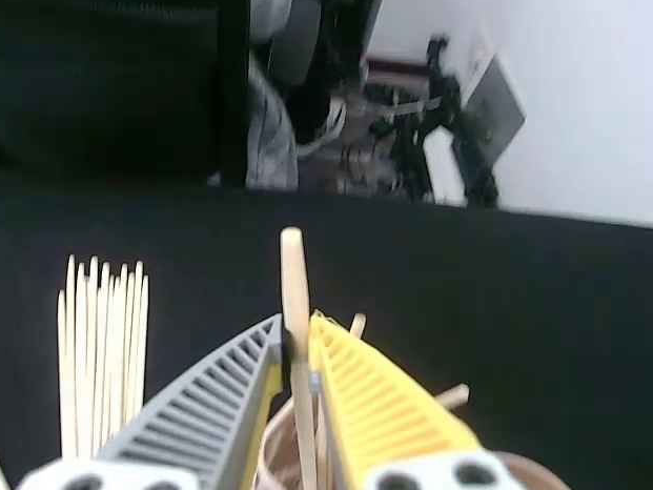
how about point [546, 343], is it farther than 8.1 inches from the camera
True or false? True
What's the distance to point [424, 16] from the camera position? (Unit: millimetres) Approx. 1547 millimetres
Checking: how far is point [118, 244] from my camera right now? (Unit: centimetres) Approx. 44 centimetres
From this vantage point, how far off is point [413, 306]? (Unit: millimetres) Approx. 466 millimetres
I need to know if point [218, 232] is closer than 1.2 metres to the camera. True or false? True
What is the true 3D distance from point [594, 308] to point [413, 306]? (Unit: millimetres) Approx. 199 millimetres
